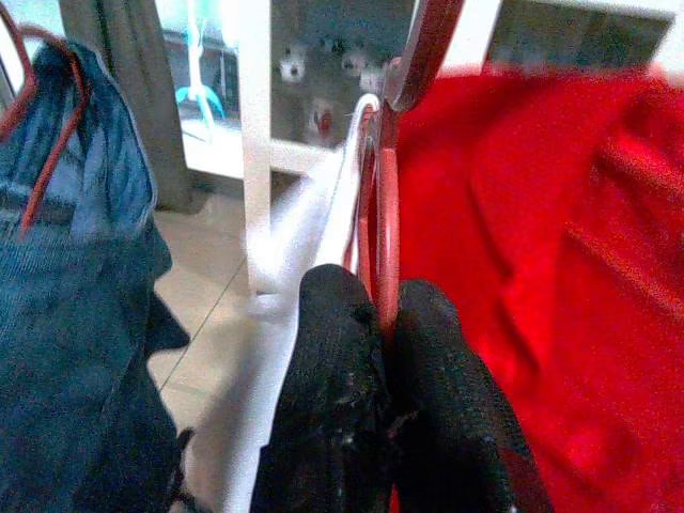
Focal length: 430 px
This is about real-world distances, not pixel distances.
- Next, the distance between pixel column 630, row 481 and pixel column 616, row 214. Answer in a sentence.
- The 3D distance between pixel column 630, row 481 and pixel column 616, row 214 comes to 12.0 cm.
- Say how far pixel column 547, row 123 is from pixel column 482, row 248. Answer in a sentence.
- Pixel column 547, row 123 and pixel column 482, row 248 sit about 6.7 cm from each other.
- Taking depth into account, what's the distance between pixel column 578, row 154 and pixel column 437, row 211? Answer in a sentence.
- The distance from pixel column 578, row 154 to pixel column 437, row 211 is 7.7 cm.
